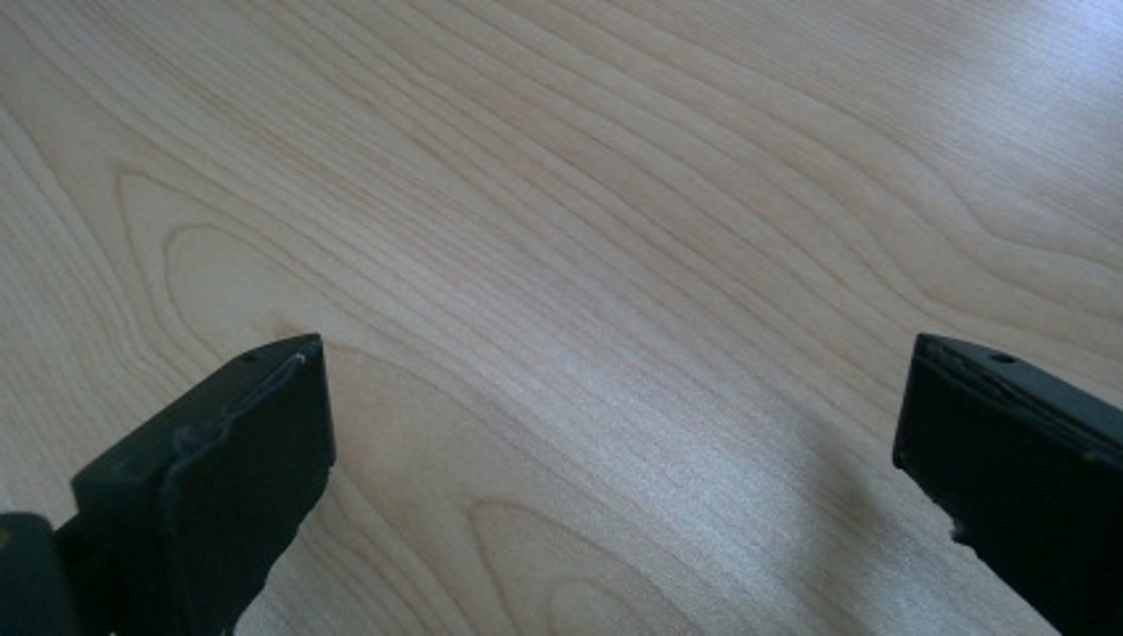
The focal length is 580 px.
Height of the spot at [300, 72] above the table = 0 millimeters.
